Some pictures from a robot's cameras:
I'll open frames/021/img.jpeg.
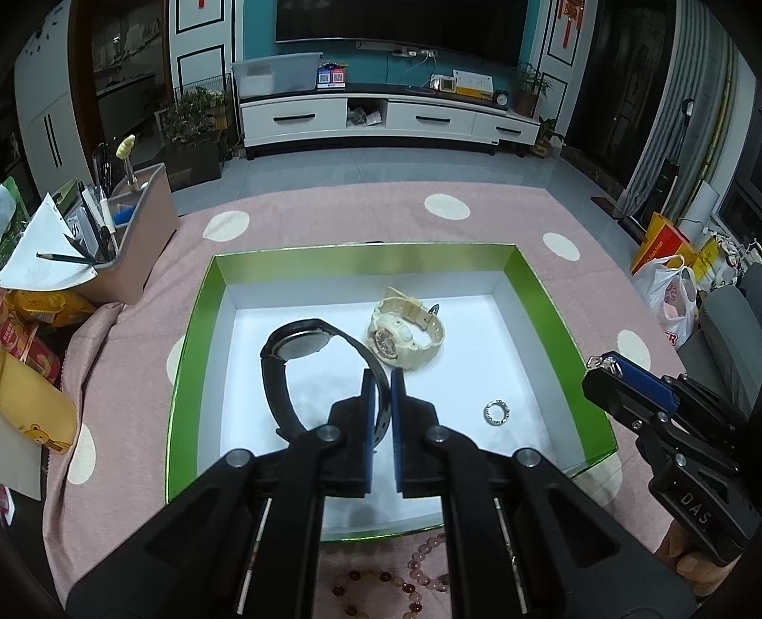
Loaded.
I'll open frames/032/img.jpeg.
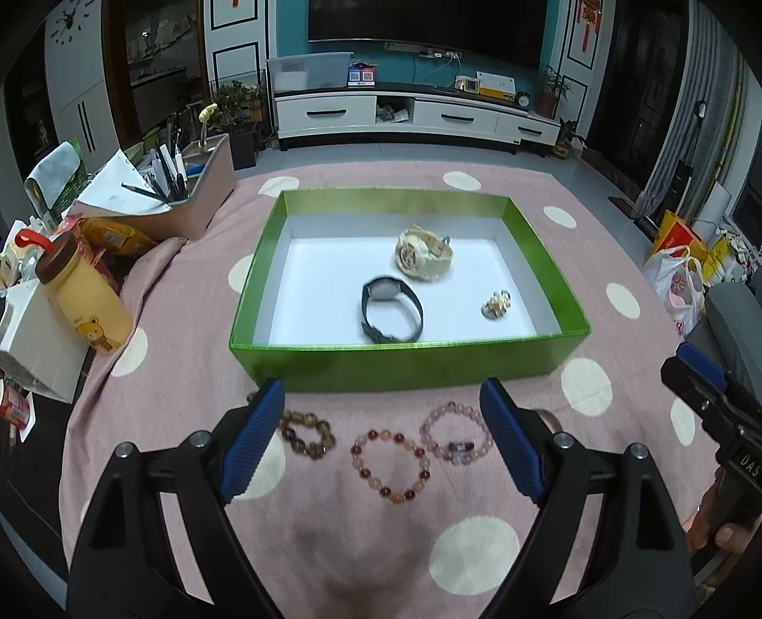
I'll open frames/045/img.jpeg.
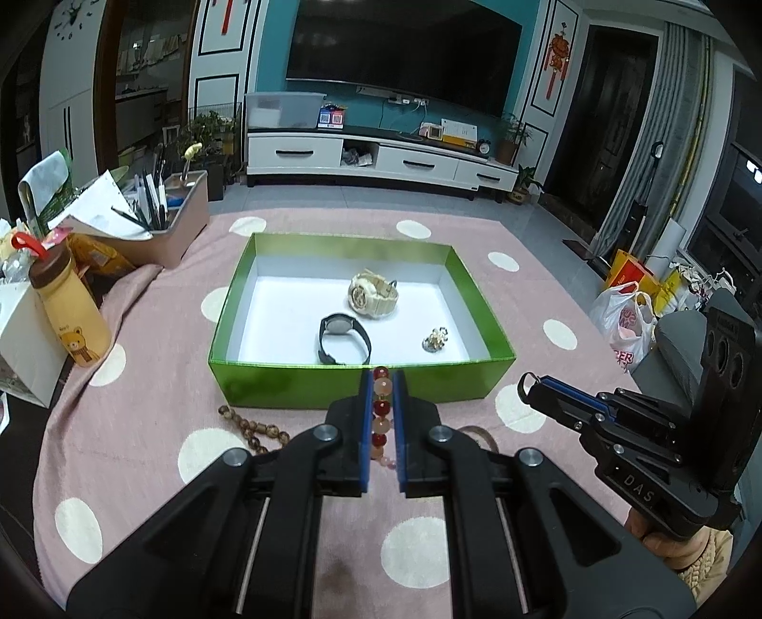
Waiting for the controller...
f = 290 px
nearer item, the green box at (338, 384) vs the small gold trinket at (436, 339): the green box
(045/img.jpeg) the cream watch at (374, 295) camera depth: 347 millimetres
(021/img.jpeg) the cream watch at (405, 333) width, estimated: 60 millimetres
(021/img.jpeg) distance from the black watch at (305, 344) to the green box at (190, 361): 98 millimetres
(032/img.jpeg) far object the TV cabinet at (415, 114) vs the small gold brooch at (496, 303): the TV cabinet
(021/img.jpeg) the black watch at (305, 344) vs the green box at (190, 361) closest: the black watch
